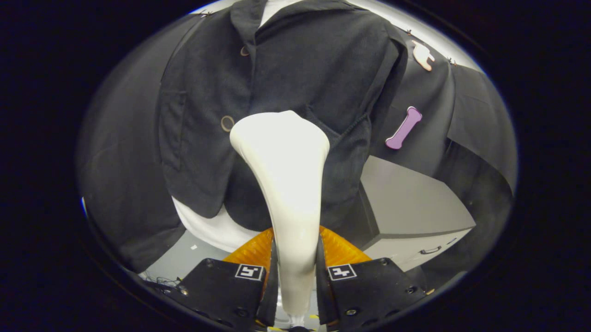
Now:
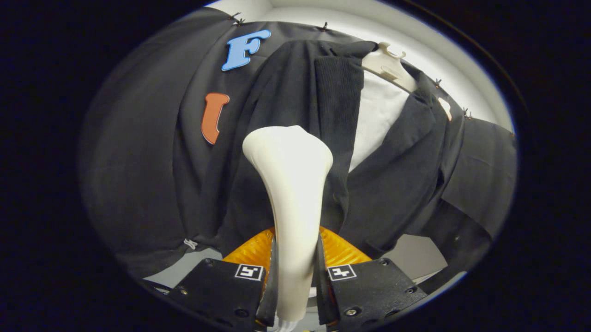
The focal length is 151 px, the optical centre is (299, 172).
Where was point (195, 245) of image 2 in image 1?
hidden
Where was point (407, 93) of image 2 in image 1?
out of view
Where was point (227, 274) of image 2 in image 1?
on the gripper
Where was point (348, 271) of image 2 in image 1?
on the gripper
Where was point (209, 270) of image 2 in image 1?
on the gripper
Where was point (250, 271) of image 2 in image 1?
on the gripper
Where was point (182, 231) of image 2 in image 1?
hidden
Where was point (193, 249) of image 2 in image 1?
hidden
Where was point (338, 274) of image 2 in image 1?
on the gripper
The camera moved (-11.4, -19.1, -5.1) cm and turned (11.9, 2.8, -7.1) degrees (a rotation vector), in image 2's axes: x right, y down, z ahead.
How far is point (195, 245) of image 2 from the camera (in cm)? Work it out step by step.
Same point in image 1: hidden, so can't triangulate
Depth by eye ≈ 94.3 cm
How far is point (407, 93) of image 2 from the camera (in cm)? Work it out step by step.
Same point in image 1: out of view, so can't triangulate
Depth by eye ≈ 17.1 cm
